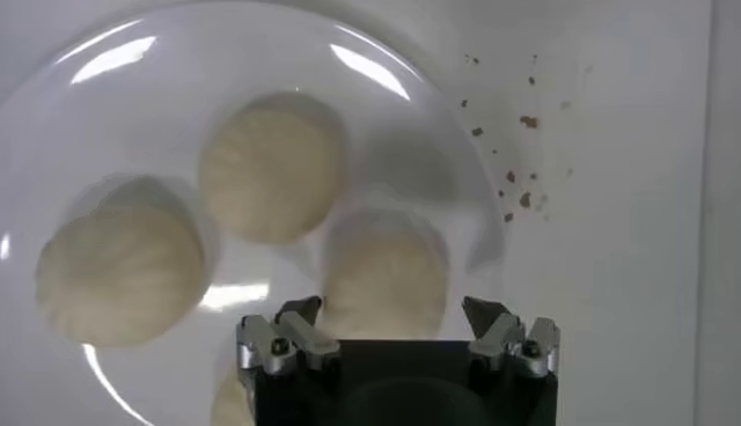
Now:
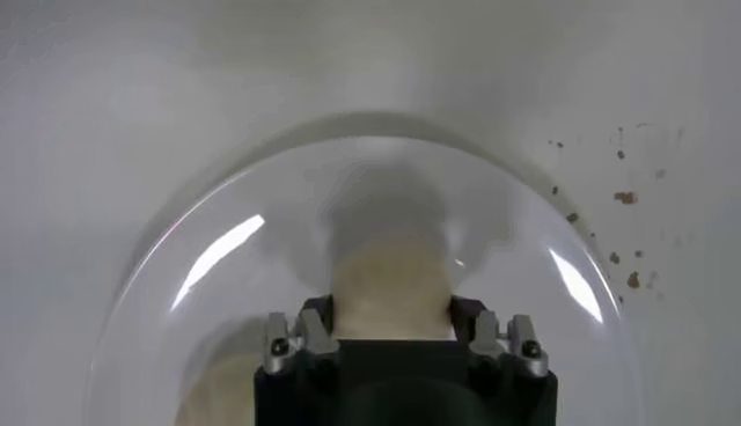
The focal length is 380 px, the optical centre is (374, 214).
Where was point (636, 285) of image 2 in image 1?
[527, 204]
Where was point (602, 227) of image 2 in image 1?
[504, 146]
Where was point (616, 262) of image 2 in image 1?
[512, 180]
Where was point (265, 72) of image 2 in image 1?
out of view
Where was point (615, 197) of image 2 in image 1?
[520, 120]
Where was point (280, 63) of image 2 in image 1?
out of view
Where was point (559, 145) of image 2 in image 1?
[476, 61]
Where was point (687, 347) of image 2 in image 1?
[562, 268]
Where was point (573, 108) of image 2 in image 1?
[494, 27]
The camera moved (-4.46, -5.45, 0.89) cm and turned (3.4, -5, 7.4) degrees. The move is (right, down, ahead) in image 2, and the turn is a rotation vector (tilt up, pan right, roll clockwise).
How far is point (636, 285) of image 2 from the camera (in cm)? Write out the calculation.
In image 1: (527, 204)
Lens distortion: small
With the camera's turn undone = (527, 204) rotated by (-3.4, 5, -7.4) degrees = (565, 204)
Parallax in y = 204 - 285 = -81 px
Pixels from centre = 204 - 214 = -10 px
Depth = (focal length * move down - pixels from centre * move ahead) / parallax = (380 * (-5.45) - (-10) * 0.89) / (-81) = (-2071 - (-8.9)) / (-81) = -2062.1 / (-81) = 25.5 cm
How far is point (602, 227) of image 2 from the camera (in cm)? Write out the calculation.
In image 1: (504, 146)
Lens distortion: small
With the camera's turn undone = (504, 146) rotated by (-3.4, 5, -7.4) degrees = (532, 148)
Parallax in y = 148 - 227 = -79 px
Pixels from centre = 148 - 214 = -66 px
Depth = (focal length * move down - pixels from centre * move ahead) / parallax = (380 * (-5.45) - (-66) * 0.89) / (-79) = (-2071 - (-58.74)) / (-79) = -2012.26 / (-79) = 25.5 cm
